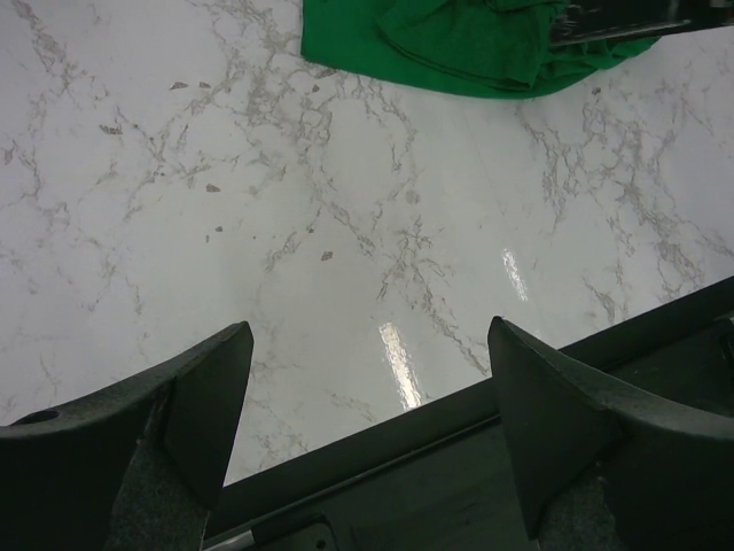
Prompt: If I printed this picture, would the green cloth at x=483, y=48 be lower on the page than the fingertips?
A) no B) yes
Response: A)

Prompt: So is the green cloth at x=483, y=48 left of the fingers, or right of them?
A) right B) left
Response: A)

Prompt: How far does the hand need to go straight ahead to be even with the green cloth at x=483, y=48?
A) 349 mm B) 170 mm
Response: A)

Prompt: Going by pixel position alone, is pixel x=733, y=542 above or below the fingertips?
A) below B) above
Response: A)

